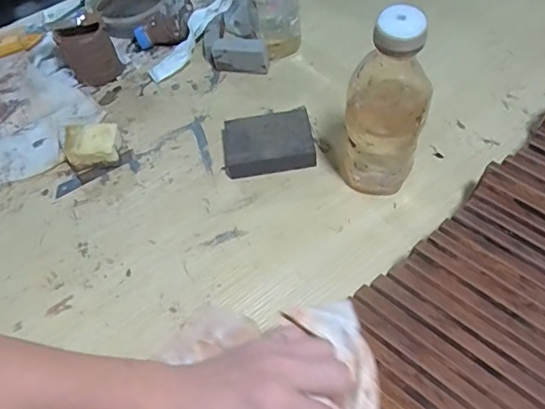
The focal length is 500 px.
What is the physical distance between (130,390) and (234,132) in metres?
0.33

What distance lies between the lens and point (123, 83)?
65.6 centimetres

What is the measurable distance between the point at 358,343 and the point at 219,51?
0.41 meters

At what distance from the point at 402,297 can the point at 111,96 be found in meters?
0.45

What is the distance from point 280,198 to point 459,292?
207 mm

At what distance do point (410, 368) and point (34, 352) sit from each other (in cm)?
26.1

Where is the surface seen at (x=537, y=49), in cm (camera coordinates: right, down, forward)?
(33.7, -19.8, 63.9)

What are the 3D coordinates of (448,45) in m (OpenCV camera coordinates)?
(0.219, -0.197, 0.624)

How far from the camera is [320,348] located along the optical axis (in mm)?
350

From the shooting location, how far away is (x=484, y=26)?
0.66 m

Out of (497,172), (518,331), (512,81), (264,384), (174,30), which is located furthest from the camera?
(174,30)

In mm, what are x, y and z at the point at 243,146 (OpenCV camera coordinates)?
(-32, -65, 560)

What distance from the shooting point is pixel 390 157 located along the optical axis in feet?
1.56

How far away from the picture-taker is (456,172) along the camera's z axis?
1.794 ft

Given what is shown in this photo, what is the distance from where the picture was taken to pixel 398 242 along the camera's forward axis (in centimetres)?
50.7

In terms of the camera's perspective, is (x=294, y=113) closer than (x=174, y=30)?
Yes

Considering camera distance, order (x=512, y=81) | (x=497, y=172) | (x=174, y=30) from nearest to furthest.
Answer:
(x=497, y=172), (x=512, y=81), (x=174, y=30)

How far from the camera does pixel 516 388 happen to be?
1.197 ft

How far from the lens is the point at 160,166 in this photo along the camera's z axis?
57.3 cm

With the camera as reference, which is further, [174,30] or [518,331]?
[174,30]

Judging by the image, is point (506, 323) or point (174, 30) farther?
point (174, 30)

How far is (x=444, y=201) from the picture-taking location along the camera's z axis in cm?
53.0

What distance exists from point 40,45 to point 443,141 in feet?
1.80
